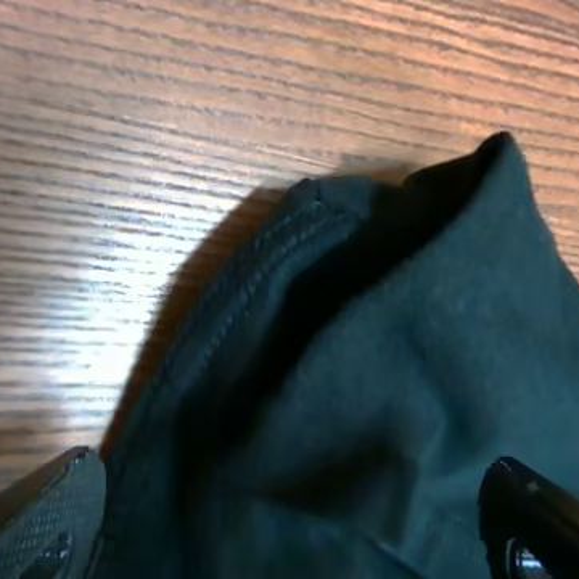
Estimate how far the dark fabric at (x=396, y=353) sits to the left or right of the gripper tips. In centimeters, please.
2.7 centimeters to the right.

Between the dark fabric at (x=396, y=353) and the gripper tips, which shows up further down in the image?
The gripper tips.

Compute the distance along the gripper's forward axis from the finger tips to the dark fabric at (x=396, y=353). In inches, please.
1.9 inches.

